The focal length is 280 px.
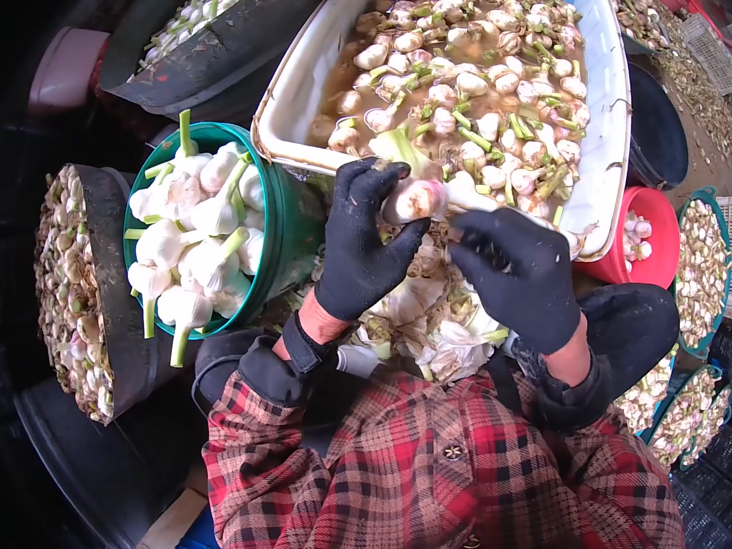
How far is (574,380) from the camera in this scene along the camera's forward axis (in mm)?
183

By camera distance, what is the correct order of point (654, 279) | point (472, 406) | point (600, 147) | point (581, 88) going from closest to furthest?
point (472, 406), point (600, 147), point (581, 88), point (654, 279)

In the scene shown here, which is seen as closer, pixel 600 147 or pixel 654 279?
pixel 600 147

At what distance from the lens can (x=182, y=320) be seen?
29.6 cm

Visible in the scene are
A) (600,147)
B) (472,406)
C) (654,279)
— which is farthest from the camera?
(654,279)

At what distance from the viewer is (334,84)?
39.1 cm

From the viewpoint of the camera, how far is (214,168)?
10.92 inches

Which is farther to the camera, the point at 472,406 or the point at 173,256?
the point at 173,256

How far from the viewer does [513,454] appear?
17.2cm

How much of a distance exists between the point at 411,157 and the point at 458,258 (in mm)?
100

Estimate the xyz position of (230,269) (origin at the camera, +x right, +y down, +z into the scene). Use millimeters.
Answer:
(-163, -7, 308)

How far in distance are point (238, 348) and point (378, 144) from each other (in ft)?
0.856

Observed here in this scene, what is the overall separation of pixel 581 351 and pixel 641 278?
0.591 m

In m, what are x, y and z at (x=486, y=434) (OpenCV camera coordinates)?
(0.100, 0.137, 0.196)

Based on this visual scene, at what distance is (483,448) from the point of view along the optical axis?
7.33 inches

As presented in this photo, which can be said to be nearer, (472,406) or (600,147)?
(472,406)

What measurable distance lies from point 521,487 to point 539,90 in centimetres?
55.9

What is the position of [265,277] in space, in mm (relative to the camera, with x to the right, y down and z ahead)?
(-125, 3, 333)

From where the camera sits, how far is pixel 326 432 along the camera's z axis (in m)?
0.355

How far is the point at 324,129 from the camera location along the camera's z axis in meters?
0.388

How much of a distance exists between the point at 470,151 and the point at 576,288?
535 mm

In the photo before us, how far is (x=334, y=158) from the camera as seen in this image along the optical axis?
302 mm

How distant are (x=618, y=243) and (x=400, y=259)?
0.477 metres
